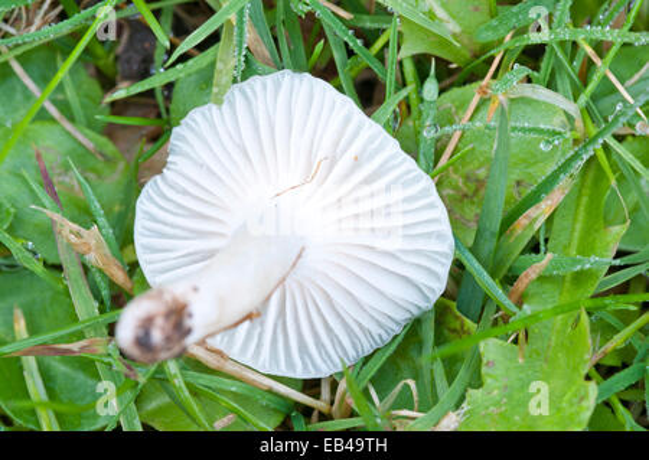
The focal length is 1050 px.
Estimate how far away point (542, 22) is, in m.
0.14
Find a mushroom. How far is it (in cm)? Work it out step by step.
Pixel: (283, 232)
Edge pixels: (124, 310), (433, 183)
Span in pixels = sqrt((433 - 124)^2 + (310 - 183)^2) = 334 px
Physical span: about 4.2 cm
Distance = focal length * physical span / span in pixels = 1050 * 4.2 / 334 = 13.2 cm
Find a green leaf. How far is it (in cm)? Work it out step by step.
Pixel: (557, 338)
Edge pixels: (517, 427), (603, 173)
Span in pixels = sqrt((603 - 517)^2 + (427 - 173)^2) = 268 px
Physical span: about 3.4 cm
Distance = focal length * physical span / span in pixels = 1050 * 3.4 / 268 = 13.3 cm
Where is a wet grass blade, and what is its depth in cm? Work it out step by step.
Pixel: (486, 219)
Edge pixels: (469, 317), (504, 107)
Span in pixels = sqrt((504 - 469)^2 + (317 - 107)^2) = 213 px
Physical span: about 2.9 cm
Distance = focal length * physical span / span in pixels = 1050 * 2.9 / 213 = 14.3 cm
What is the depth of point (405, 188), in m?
0.13
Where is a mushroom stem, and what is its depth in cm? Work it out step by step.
Pixel: (208, 297)
Edge pixels: (121, 349), (300, 241)
Span in pixels = sqrt((300 - 121)^2 + (349 - 241)^2) = 209 px
Physical span: about 2.3 cm
Distance = focal length * physical span / span in pixels = 1050 * 2.3 / 209 = 11.6 cm
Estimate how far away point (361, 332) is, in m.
0.14
